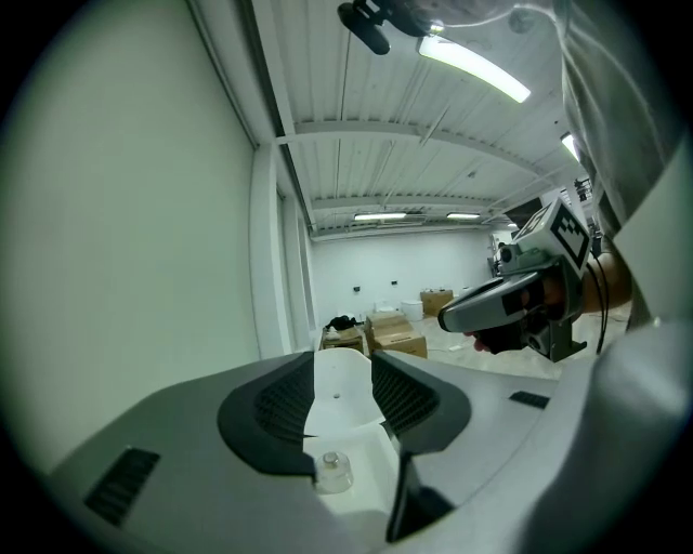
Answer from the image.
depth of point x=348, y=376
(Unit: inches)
The camera is 60.6 in from point x=348, y=376.
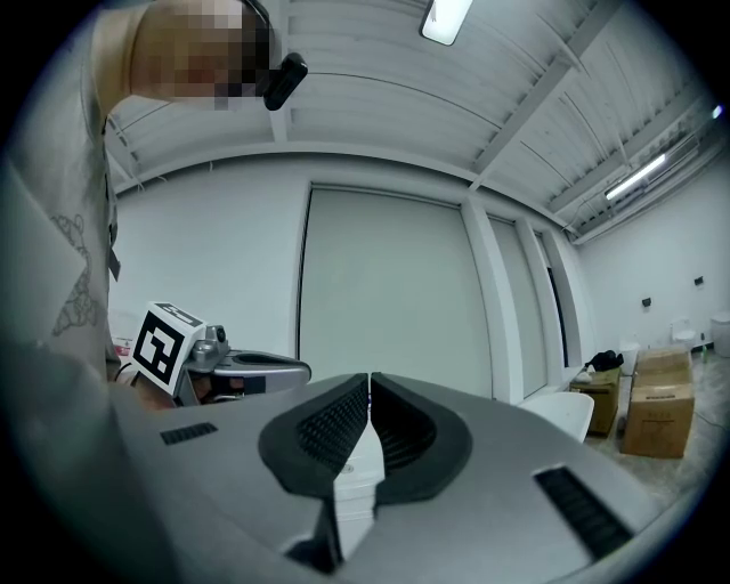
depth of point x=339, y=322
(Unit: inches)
The camera is 42.3 in from point x=339, y=322.
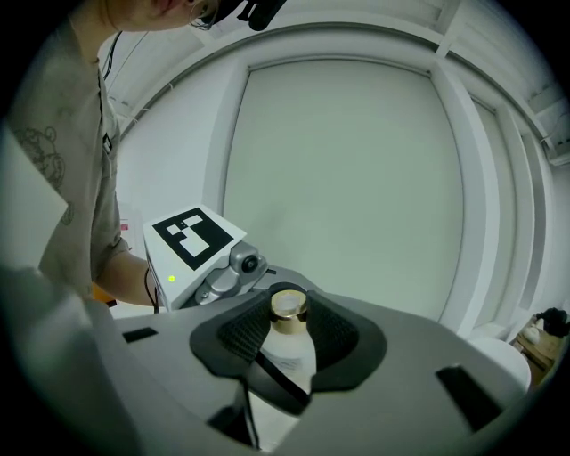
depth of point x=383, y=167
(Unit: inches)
The camera is 22.5 in from point x=383, y=167.
